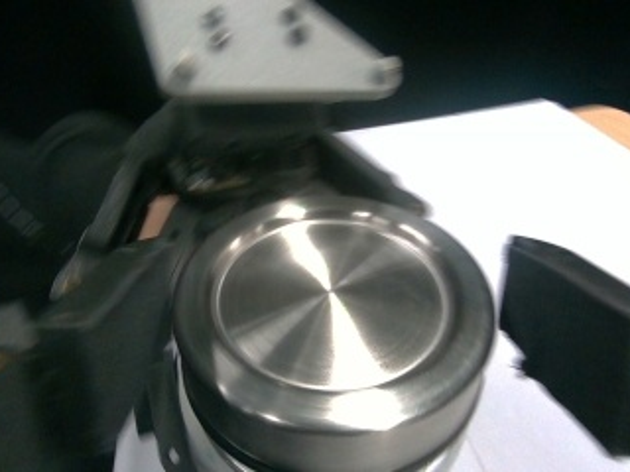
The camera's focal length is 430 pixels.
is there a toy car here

no

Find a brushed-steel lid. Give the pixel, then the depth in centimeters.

(333, 303), 8.4 centimeters

